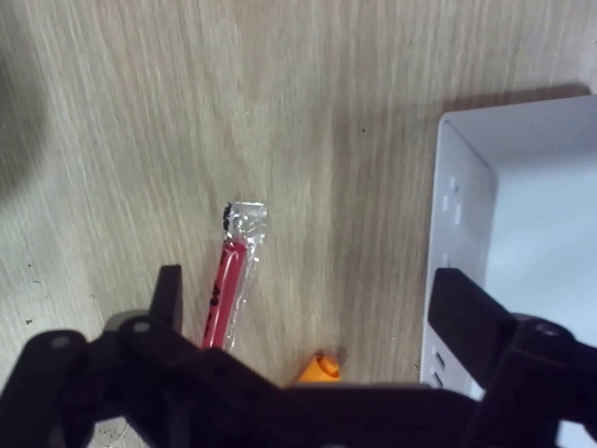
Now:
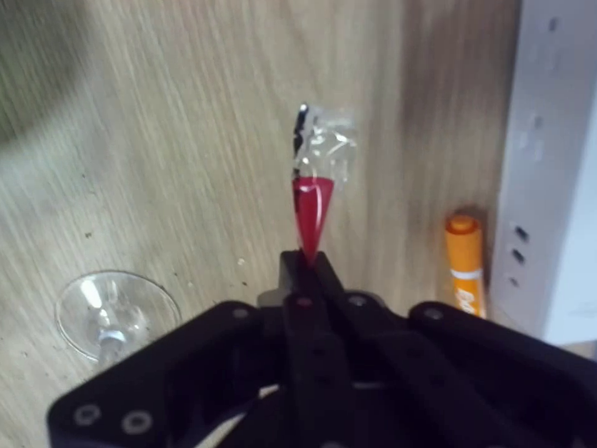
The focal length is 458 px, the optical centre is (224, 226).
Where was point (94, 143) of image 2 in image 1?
[43, 237]
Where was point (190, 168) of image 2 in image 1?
[135, 267]
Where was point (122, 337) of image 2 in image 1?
hidden
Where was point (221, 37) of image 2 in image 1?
[170, 156]
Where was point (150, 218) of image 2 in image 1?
[92, 311]
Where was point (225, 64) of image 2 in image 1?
[173, 179]
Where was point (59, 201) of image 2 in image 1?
[2, 287]
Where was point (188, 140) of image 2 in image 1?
[134, 242]
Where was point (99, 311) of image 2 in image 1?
hidden
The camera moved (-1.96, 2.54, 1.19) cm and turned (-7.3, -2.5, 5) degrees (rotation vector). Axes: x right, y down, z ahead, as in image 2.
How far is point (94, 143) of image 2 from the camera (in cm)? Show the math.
Same point in image 1: (43, 237)
Lens distortion: small
With the camera's turn undone = (43, 237) rotated by (7.3, 2.5, -5) degrees = (64, 194)
Parallax in y = 194 - 143 = 51 px
Pixels from centre = 194 - 226 = -32 px
Depth = (focal length * move down - pixels from centre * move ahead) / parallax = (458 * 2.54 - (-32) * 1.19) / 51 = (1163.32 - (-38.08)) / 51 = 1201.4 / 51 = 23.6 cm
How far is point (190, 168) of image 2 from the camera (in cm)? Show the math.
Same point in image 1: (135, 267)
Lens distortion: small
With the camera's turn undone = (135, 267) rotated by (7.3, 2.5, -5) degrees = (157, 215)
Parallax in y = 215 - 168 = 47 px
Pixels from centre = 215 - 226 = -11 px
Depth = (focal length * move down - pixels from centre * move ahead) / parallax = (458 * 2.54 - (-11) * 1.19) / 47 = (1163.32 - (-13.09)) / 47 = 1176.41 / 47 = 25.0 cm
